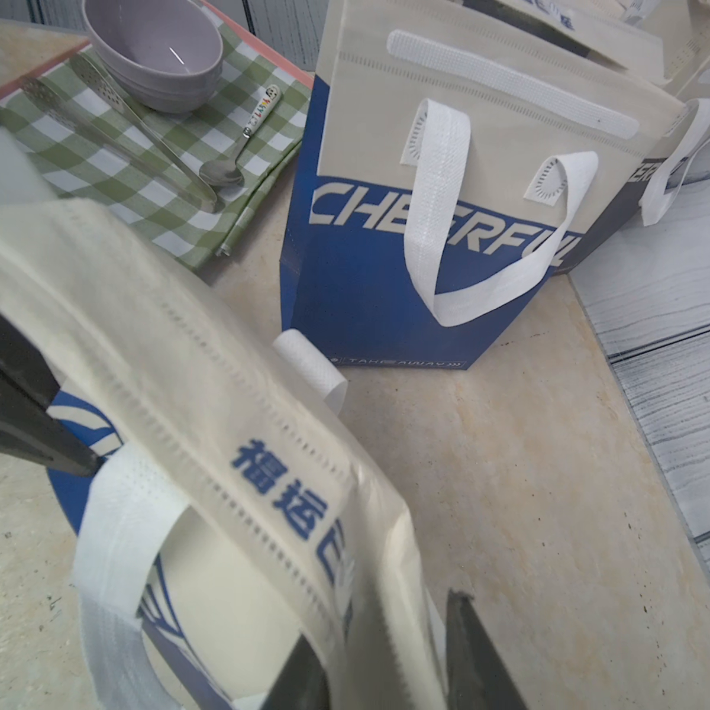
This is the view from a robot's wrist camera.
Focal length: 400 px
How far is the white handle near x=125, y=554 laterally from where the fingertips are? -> 8.1 centimeters left.
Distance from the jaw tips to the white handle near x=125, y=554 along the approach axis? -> 2.0 centimeters.
